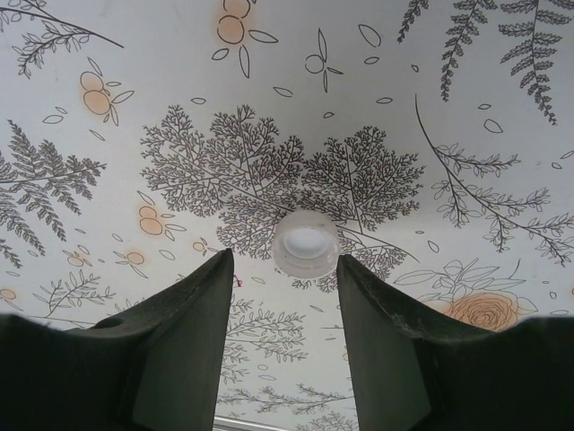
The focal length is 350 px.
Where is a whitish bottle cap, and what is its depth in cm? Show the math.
Location: (306, 242)
Endpoints: (273, 244), (338, 244)
Span in pixels = 338 - 273 = 65 px
Physical span ≈ 3.0 cm
Distance from the camera = focal length · physical span / span in pixels = 350 · 3.0 / 65 = 16.2 cm
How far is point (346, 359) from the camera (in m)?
0.216
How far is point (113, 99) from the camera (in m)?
0.138
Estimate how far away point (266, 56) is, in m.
0.126
